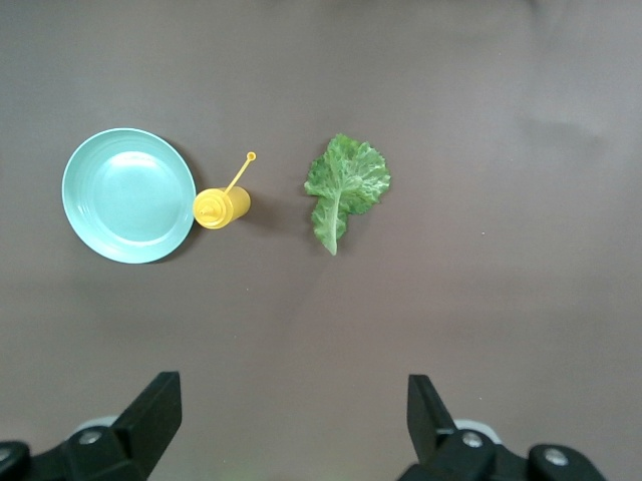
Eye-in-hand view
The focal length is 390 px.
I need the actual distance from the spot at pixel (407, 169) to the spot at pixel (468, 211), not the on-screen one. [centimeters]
~11.6cm
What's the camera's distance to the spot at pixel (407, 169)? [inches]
~23.2in
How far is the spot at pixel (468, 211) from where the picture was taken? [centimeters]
~60.0cm
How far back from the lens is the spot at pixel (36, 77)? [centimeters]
~56.6cm
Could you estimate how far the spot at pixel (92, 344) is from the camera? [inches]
~24.9in
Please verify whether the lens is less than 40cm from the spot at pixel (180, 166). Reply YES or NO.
NO
